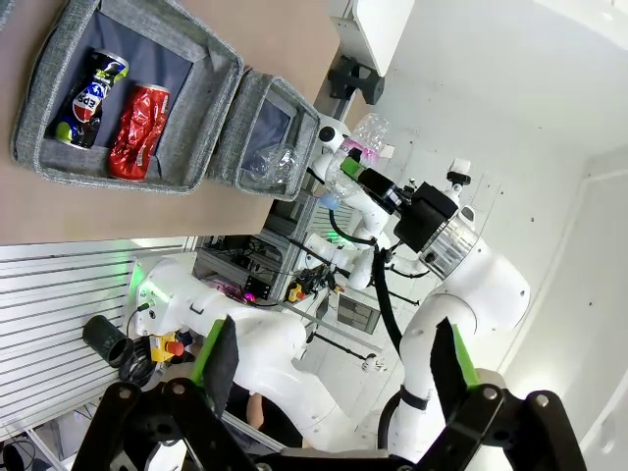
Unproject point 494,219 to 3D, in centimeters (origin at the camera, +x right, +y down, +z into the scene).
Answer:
(171.2, -20.8, 321.1)

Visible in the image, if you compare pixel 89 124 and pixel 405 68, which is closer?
pixel 89 124

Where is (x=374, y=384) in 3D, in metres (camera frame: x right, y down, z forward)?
(0.584, 1.529, 3.559)

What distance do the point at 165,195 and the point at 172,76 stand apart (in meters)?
0.205

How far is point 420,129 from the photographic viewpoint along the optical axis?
343.0cm

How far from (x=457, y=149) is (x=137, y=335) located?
10.802 feet

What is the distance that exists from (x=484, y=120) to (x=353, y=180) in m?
3.246

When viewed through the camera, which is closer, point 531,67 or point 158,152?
point 158,152

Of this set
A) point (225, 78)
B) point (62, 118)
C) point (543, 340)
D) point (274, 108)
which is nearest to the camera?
point (62, 118)

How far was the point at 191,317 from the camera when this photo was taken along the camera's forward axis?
77.5 cm

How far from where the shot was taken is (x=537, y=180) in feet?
9.848

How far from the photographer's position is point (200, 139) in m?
0.507

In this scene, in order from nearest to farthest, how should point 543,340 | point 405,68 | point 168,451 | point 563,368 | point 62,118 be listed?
point 62,118 → point 168,451 → point 563,368 → point 543,340 → point 405,68

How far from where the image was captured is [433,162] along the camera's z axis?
342.2 centimetres

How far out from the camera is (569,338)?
226.3 cm

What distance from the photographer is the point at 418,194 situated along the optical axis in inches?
19.28

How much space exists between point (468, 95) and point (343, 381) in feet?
10.548

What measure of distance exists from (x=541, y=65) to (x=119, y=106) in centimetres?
257.8

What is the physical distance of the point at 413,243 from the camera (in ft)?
1.633

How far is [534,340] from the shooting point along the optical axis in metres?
2.803

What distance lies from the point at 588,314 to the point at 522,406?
2900mm

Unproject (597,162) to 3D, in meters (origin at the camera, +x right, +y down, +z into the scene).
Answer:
(2.639, -0.742, 2.596)

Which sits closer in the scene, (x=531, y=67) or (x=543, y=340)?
(x=531, y=67)
